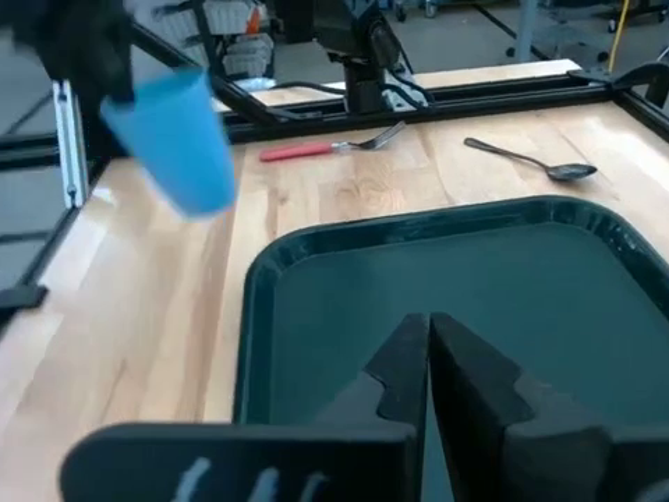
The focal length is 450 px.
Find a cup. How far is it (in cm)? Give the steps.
Location: (183, 124)
Endpoints: (148, 80), (196, 216)
Apparent size = √((196 − 148)² + (216 − 80)²) = 144 px
Physical size ≈ 11.0 cm
Depth = focal length × physical size / apparent size = 450 × 11.0 / 144 = 34.4 cm
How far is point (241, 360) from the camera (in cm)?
31.4
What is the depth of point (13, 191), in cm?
222.6
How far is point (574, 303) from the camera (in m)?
0.364
